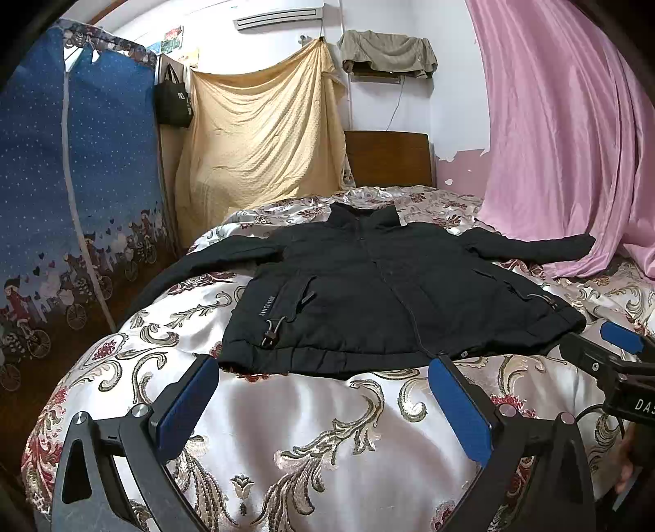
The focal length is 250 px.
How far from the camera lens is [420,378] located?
186 millimetres

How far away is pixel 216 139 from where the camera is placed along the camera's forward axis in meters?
1.376

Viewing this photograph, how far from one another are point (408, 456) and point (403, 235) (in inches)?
25.17

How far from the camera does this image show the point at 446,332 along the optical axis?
291mm

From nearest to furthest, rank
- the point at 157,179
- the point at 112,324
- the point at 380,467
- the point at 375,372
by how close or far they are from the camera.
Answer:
the point at 380,467 < the point at 375,372 < the point at 112,324 < the point at 157,179

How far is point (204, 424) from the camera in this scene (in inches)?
5.50

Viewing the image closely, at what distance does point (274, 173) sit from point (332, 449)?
154.3 cm

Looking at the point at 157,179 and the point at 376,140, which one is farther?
the point at 376,140

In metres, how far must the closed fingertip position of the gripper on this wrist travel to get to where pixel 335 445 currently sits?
0.065

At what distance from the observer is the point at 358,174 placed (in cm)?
182.1

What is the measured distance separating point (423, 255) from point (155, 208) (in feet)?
4.084

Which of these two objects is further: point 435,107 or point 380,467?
point 435,107

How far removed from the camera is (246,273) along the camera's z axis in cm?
50.3

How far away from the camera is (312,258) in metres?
0.558

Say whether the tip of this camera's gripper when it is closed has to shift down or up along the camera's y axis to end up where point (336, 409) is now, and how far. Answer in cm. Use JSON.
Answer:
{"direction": "down", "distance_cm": 5.1}

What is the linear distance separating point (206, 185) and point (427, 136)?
5.744ft

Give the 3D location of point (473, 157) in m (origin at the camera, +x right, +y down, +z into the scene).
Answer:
(0.977, -0.832, 1.283)

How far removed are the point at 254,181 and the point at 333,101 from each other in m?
0.956

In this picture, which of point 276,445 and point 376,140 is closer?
point 276,445

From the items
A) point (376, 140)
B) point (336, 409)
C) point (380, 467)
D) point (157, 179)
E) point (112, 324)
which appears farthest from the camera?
point (376, 140)

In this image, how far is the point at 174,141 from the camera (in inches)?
48.73

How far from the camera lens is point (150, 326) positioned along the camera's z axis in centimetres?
27.9

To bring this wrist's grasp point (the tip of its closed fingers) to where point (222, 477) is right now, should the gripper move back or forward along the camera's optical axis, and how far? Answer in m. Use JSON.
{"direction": "back", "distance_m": 0.020}

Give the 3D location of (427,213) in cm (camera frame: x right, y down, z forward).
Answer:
(47.2, -32.8, 105.3)

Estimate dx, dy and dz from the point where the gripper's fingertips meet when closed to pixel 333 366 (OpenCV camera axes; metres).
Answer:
(0.010, 0.041, 0.097)

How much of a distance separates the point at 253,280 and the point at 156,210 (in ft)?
3.390

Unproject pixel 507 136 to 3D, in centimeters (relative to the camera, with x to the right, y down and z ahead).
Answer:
(81.4, -66.3, 74.9)
